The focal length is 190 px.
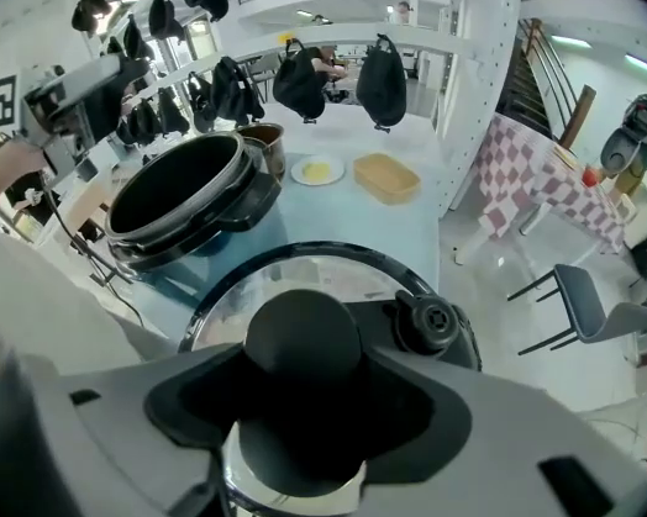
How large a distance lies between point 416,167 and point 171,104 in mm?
1121

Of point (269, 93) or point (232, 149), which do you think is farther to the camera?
point (269, 93)

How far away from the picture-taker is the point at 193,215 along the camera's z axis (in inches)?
6.01

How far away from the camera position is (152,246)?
148 mm

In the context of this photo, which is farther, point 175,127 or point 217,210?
point 175,127

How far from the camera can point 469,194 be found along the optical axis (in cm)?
142.1

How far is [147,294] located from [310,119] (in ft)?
2.44

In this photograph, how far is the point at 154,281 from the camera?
17.7 centimetres

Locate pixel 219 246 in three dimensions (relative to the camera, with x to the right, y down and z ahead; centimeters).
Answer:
(-11.7, -1.4, 19.0)

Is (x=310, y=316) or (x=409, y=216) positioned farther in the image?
(x=409, y=216)

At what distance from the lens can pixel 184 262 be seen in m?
0.18

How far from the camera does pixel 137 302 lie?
30.6 cm

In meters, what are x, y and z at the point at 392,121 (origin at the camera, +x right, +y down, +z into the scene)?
(0.216, -0.416, 0.481)

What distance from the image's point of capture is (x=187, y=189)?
0.851 ft

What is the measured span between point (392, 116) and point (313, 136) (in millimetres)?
350

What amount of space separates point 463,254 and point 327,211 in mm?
1048

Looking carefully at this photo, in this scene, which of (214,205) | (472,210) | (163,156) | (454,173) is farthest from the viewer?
(472,210)

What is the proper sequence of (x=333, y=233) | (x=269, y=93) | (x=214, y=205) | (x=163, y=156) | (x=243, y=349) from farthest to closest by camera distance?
(x=269, y=93)
(x=333, y=233)
(x=163, y=156)
(x=214, y=205)
(x=243, y=349)

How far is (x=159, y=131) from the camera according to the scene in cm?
70.5

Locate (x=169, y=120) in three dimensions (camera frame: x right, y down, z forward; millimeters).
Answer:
(-735, -682, 604)

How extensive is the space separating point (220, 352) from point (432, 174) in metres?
0.77

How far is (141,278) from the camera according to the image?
6.62 inches

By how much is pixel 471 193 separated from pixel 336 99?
187.2cm
